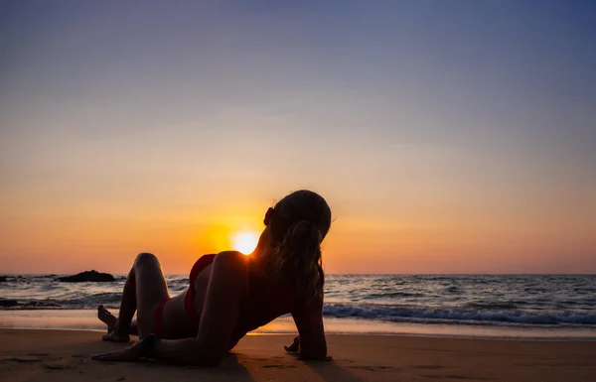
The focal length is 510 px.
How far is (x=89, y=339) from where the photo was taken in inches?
195

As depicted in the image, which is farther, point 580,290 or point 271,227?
point 580,290

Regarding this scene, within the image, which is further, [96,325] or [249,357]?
[96,325]

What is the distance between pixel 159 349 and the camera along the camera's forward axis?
124 inches

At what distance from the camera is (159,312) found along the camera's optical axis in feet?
11.5

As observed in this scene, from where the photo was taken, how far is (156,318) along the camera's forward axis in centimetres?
350

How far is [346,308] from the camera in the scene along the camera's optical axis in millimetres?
11633

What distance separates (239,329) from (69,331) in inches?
149

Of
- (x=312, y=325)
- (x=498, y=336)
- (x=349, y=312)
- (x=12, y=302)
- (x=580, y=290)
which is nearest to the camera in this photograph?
(x=312, y=325)

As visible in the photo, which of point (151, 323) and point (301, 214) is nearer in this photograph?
point (301, 214)

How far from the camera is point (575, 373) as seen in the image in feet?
12.0

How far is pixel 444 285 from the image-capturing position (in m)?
26.4

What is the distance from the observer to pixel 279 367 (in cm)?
348

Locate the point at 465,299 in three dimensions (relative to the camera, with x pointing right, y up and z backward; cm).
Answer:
(547, -354, -1681)

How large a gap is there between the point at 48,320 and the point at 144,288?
6.01 m

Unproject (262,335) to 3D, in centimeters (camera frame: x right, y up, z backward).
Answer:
(-44, -181, -640)

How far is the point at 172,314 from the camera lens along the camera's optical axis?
337cm

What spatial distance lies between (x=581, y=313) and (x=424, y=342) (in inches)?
319

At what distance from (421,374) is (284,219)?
1512 mm

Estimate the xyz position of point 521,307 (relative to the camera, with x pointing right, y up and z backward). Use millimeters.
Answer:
(5986, -3106, -13742)

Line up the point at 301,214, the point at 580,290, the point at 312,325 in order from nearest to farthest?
the point at 301,214
the point at 312,325
the point at 580,290

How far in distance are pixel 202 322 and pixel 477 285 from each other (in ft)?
84.9

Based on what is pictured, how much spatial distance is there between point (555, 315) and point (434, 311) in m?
2.54
